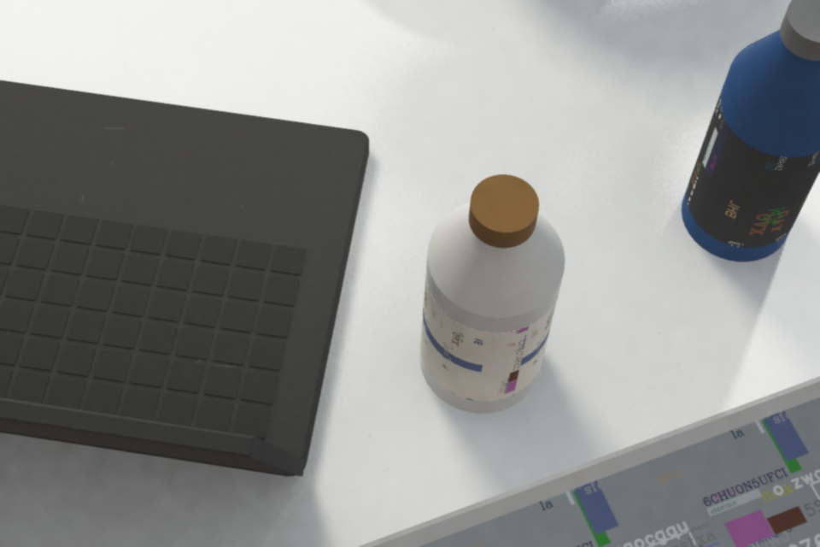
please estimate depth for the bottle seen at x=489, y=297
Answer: roughly 633mm
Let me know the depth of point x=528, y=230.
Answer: roughly 613mm
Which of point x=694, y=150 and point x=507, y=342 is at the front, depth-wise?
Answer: point x=507, y=342
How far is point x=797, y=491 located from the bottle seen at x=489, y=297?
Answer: roughly 858mm
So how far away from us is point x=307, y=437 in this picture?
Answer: roughly 706mm
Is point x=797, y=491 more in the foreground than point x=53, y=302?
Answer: no
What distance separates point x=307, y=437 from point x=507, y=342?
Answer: roughly 118mm
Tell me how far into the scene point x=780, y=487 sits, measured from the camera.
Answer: roughly 1393mm
